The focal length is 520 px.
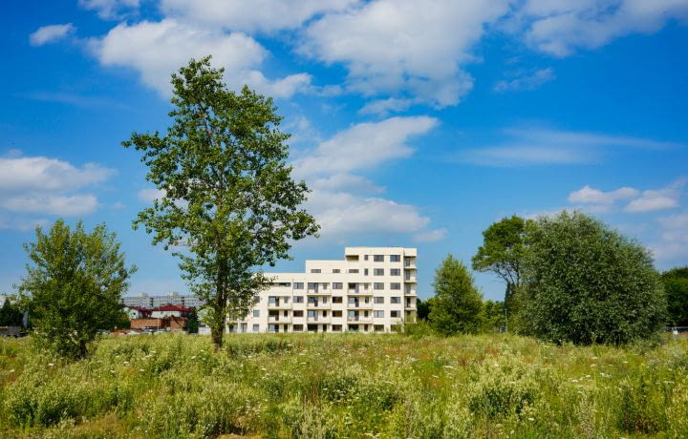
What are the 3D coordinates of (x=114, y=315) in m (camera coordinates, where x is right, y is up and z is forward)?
(-9.28, -3.88, 20.94)

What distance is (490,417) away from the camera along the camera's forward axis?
9977 millimetres

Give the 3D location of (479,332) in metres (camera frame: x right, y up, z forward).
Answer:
(10.95, -9.17, 41.97)

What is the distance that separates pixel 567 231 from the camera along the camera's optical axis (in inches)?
1324

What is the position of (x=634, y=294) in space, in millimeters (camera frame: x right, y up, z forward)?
(17246, -4446, 30719)

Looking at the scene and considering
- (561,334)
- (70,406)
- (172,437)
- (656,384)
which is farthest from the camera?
(561,334)

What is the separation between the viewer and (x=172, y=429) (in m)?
8.73

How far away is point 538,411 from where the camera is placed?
9.71 metres

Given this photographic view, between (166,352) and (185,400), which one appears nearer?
(185,400)

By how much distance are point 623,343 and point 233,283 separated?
2279 cm

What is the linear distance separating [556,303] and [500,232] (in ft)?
159

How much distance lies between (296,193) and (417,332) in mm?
20894

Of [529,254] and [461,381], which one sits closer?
[461,381]

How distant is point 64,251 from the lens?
20953 millimetres

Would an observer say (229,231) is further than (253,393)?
Yes

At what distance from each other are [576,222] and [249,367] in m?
26.1

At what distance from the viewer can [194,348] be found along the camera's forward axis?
1928 centimetres

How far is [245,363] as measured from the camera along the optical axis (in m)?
16.6

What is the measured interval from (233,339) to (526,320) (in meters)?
20.5

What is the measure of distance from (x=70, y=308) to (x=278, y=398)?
1239 centimetres

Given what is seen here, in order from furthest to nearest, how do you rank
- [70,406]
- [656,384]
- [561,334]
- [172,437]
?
[561,334], [656,384], [70,406], [172,437]

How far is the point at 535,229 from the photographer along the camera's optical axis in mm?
35812

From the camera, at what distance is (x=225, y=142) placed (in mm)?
24906
